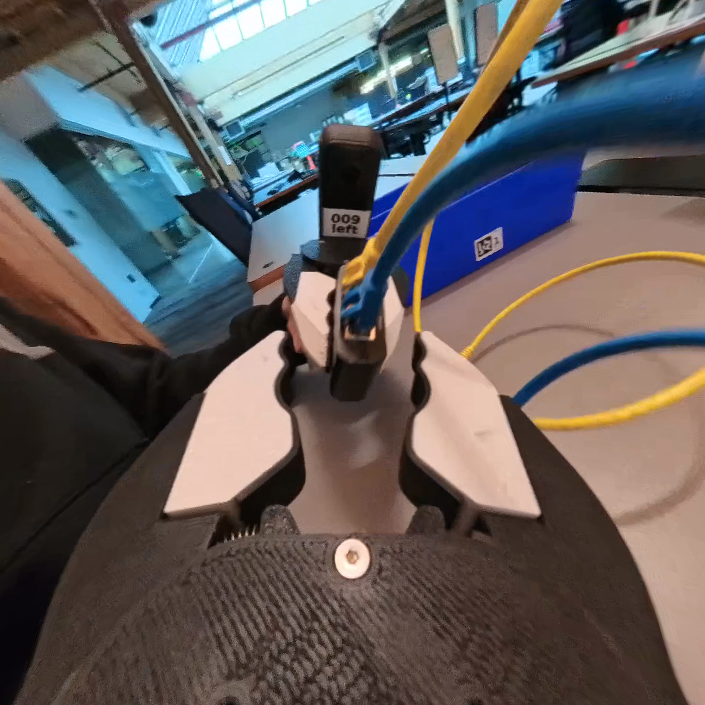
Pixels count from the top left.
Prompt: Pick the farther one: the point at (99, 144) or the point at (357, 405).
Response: point at (99, 144)

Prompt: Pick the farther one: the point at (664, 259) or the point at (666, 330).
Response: point at (664, 259)

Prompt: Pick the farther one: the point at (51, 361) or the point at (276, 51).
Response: point at (276, 51)

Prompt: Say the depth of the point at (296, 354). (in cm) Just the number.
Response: 30.6

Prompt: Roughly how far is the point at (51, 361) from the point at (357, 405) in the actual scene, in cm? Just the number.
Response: 29.3

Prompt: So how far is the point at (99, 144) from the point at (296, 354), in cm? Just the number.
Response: 660.5

